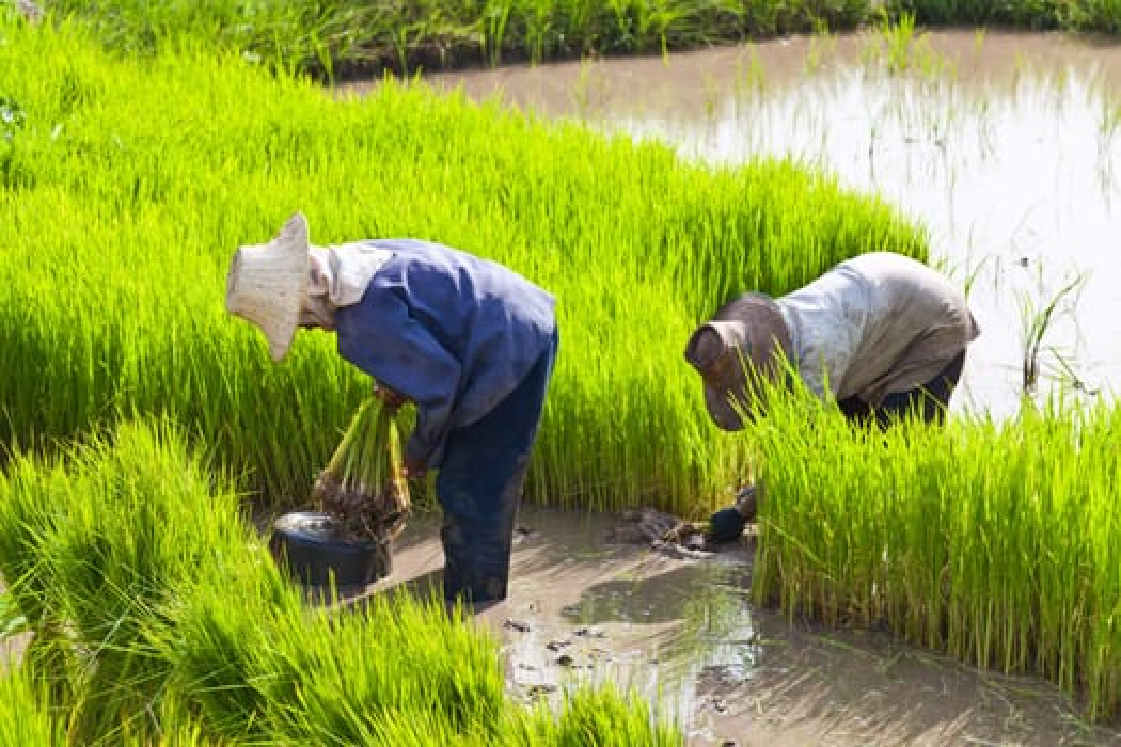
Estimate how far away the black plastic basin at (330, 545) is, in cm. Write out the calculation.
Opposite edges: (268, 542), (392, 560)
Actual size ≈ 26.5 cm
Apparent size = √((392 − 268)² + (560 − 542)²) = 125 px
Focal length ≈ 3520 px
Distance = focal length × actual size / apparent size = 3520 × 26.5 / 125 = 746.2 cm
